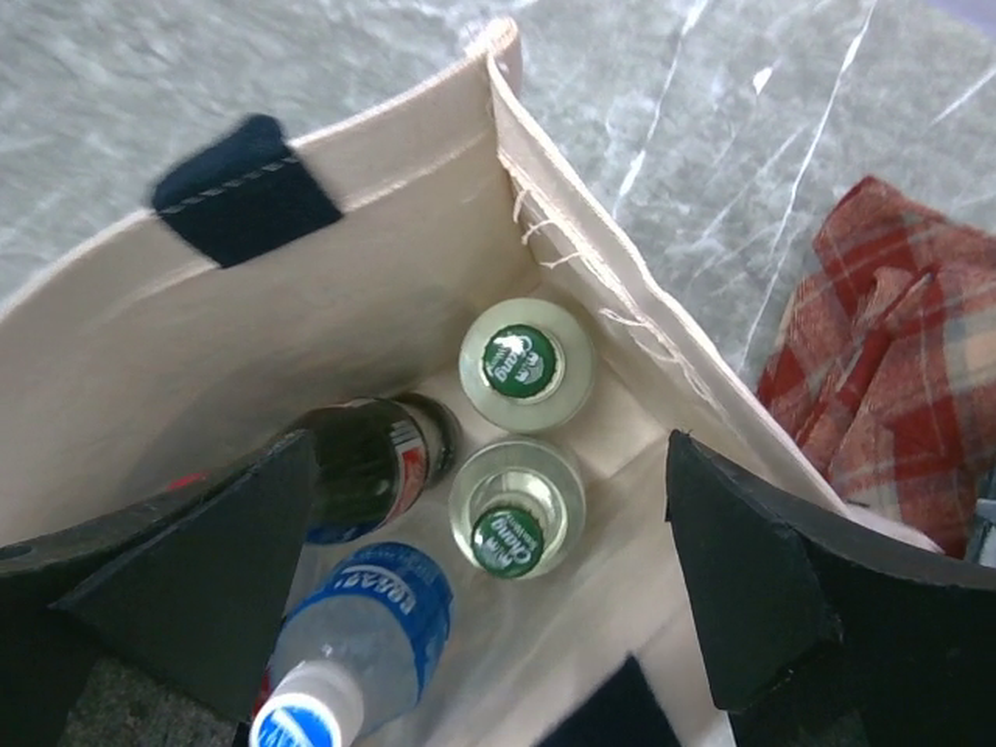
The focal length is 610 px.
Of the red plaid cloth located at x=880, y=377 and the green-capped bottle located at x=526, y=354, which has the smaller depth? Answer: The green-capped bottle
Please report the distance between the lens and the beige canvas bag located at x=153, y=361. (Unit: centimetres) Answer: About 19.7 centimetres
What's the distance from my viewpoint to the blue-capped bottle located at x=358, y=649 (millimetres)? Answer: About 220 millimetres
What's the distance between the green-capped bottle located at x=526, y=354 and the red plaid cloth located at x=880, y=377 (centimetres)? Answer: About 23.8 centimetres
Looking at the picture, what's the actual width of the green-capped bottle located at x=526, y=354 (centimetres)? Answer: About 5.9 centimetres
